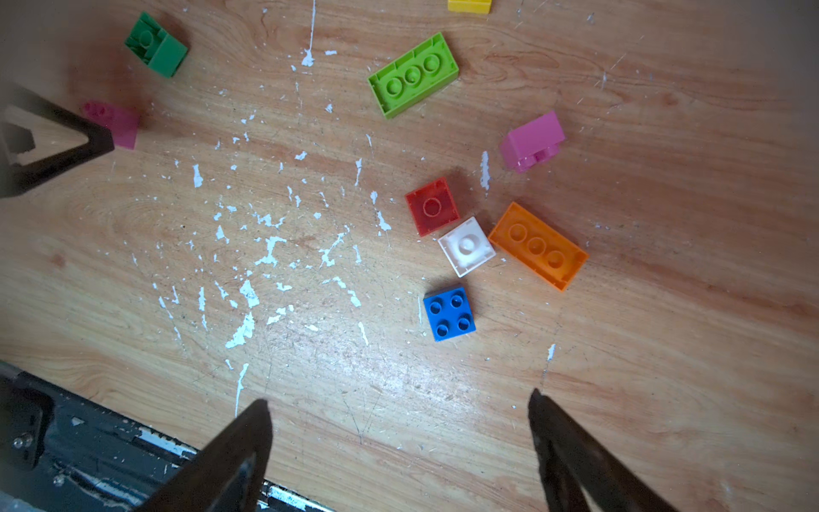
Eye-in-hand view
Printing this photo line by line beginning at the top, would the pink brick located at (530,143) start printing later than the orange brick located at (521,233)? no
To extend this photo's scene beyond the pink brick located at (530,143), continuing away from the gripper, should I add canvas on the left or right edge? right
